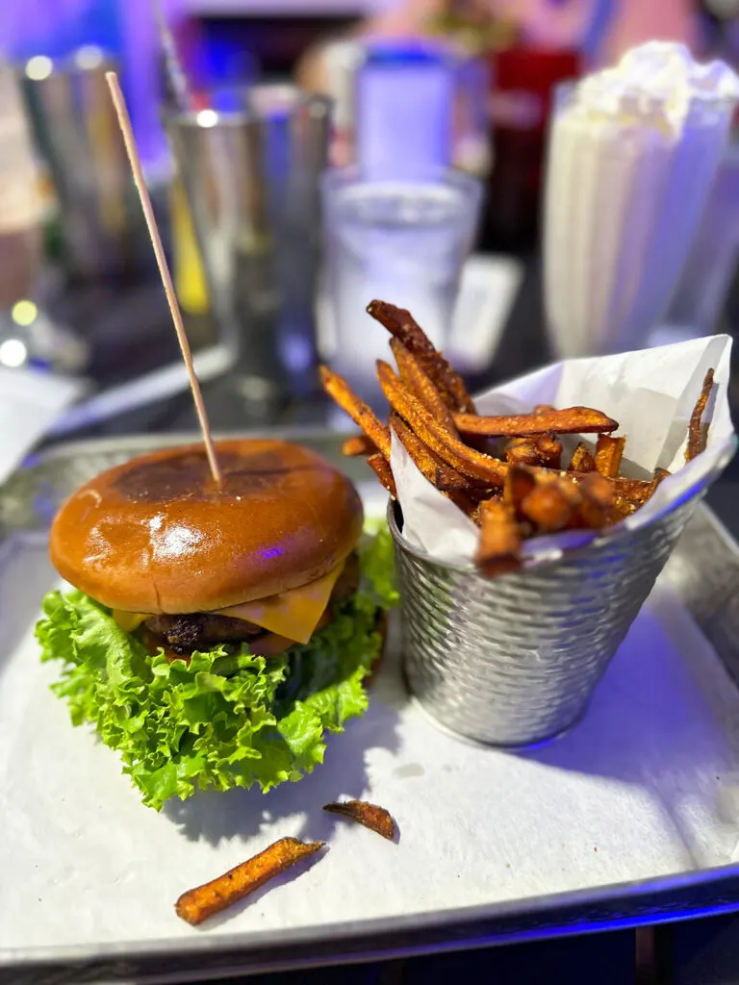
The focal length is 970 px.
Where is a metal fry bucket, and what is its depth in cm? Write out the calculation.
Location: (527, 628)
Opposite edges: (409, 688), (723, 466)
Apparent size = √((723 - 409)² + (688 - 466)²) = 385 px
Physical size ≈ 11.8 cm
Distance from the camera = focal length × physical size / apparent size = 970 × 11.8 / 385 = 29.7 cm
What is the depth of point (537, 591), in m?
0.28
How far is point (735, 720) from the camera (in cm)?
33.4
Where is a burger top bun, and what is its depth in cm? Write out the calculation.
Location: (207, 528)
Opposite edges: (50, 548), (361, 504)
Apparent size = √((361 - 50)² + (548 - 504)²) = 314 px
Physical size ≈ 10.5 cm
Distance from the camera = focal length × physical size / apparent size = 970 × 10.5 / 314 = 32.4 cm
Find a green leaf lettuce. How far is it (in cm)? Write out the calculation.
Location: (216, 693)
Opposite edges: (72, 707), (368, 671)
Apparent size = √((368 - 72)² + (707 - 671)²) = 298 px
Physical size ≈ 9.8 cm
Distance from the camera = focal length × physical size / apparent size = 970 × 9.8 / 298 = 31.9 cm
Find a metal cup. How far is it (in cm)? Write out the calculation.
Location: (260, 228)
Opposite edges: (248, 91), (278, 399)
Apparent size = √((278 - 248)² + (399 - 91)²) = 309 px
Physical size ≈ 16.1 cm
Distance from the camera = focal length × physical size / apparent size = 970 × 16.1 / 309 = 50.5 cm
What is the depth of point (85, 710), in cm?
33.1
